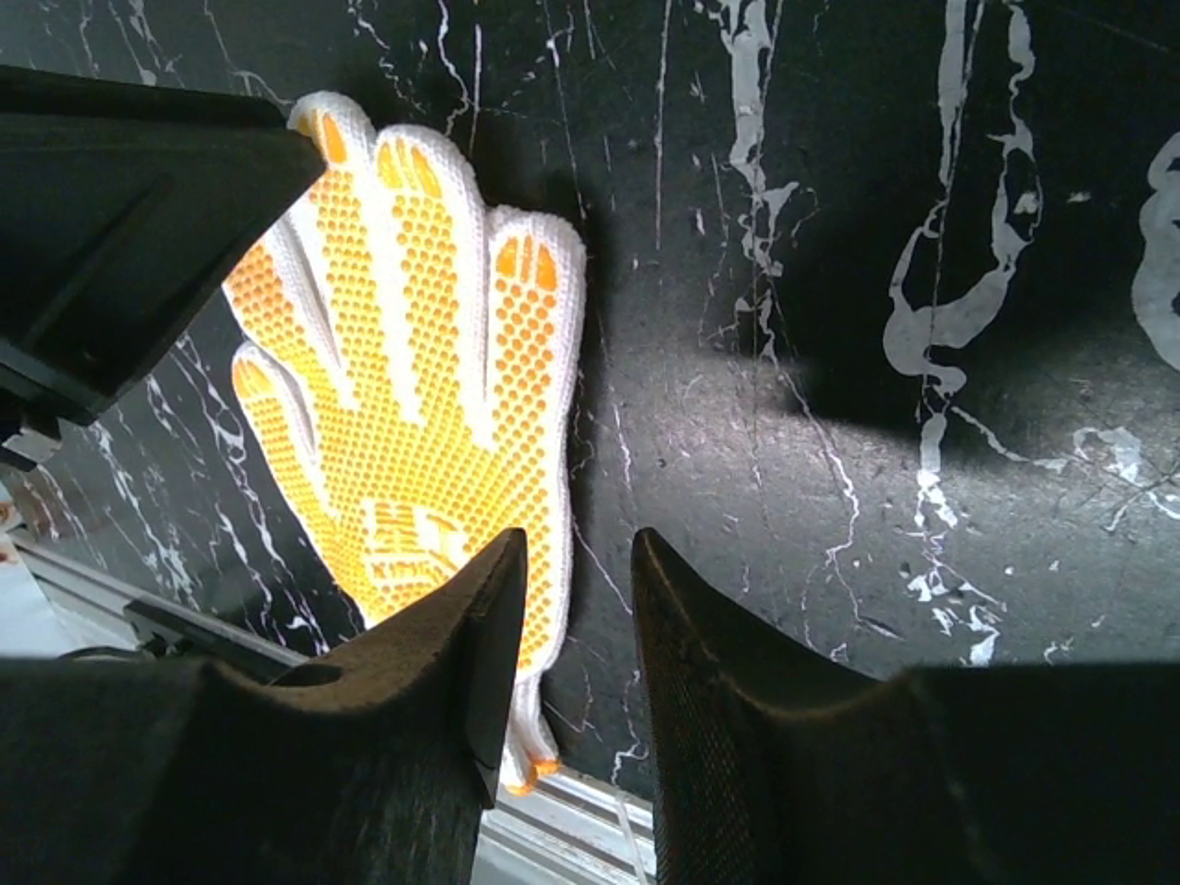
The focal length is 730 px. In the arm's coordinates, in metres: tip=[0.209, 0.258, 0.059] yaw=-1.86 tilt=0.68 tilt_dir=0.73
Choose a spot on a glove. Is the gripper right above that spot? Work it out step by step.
Glove: at (408, 314)
Where the gripper would land: (685, 452)
Error right in the image: about -0.076 m
Error up in the image: about 0.025 m
Image right, in the arm's axes = (cos(yaw), sin(yaw)) = (cos(-1.86), sin(-1.86)) = (-0.285, -0.958)
Image up, in the arm's axes = (-sin(yaw), cos(yaw)) = (0.958, -0.285)
Move = error right * image right + error up * image up = -0.076 * (-0.285, -0.958) + 0.025 * (0.958, -0.285) = (0.046, 0.066) m
Target = tip + move = (0.209, 0.258) + (0.046, 0.066) = (0.255, 0.324) m
Length of the move = sqrt(0.046^2 + 0.066^2) = 0.080 m
Lined up (within 0.02 m)? 0.080 >= 0.02, so no
